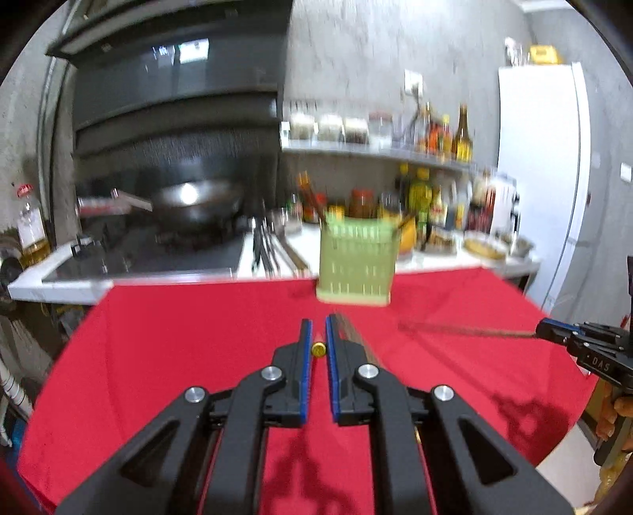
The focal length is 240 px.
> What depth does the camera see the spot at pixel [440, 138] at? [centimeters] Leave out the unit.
76.4
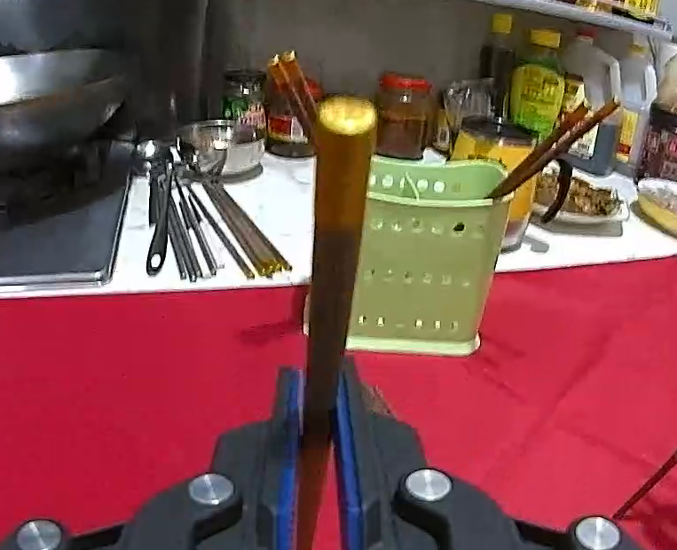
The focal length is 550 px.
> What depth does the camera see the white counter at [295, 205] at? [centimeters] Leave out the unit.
66.9
